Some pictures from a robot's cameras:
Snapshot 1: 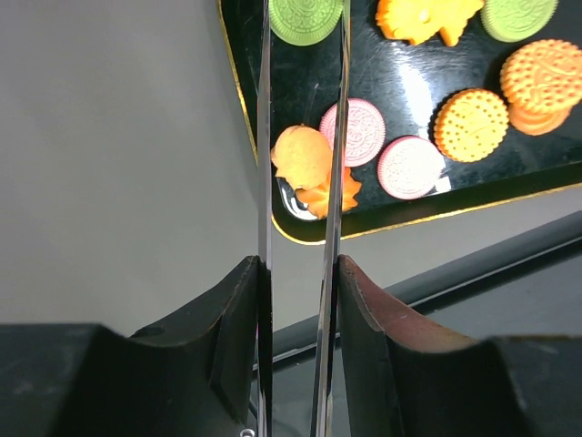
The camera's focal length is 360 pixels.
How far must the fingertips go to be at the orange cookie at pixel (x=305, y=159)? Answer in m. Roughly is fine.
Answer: 0.10 m
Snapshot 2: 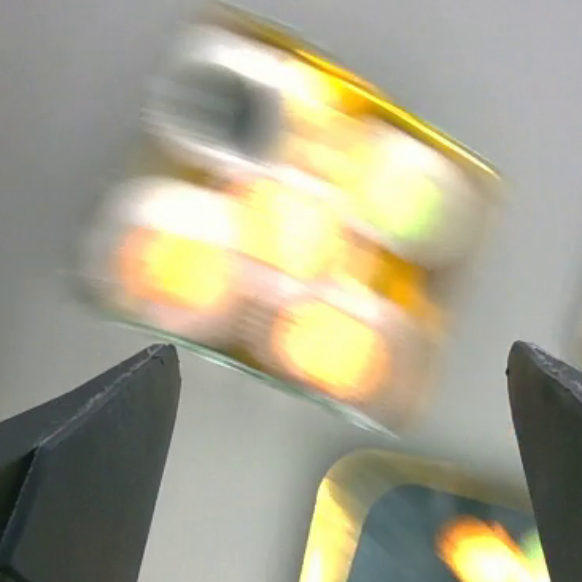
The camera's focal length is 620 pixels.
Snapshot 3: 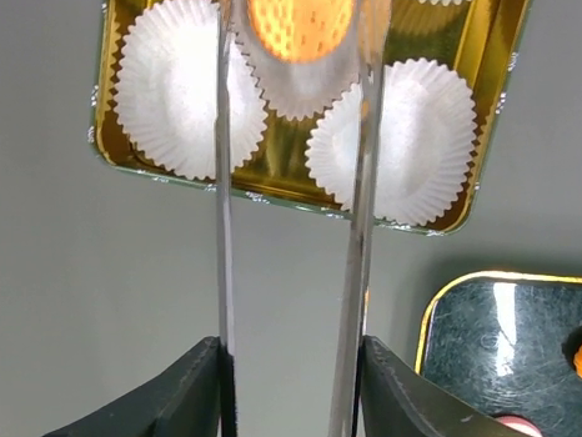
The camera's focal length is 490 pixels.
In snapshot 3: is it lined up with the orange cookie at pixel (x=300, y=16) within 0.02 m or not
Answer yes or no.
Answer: no
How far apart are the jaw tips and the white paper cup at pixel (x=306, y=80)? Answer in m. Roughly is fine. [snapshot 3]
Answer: 0.13 m
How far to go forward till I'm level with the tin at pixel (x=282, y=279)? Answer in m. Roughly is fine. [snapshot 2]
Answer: 0.14 m
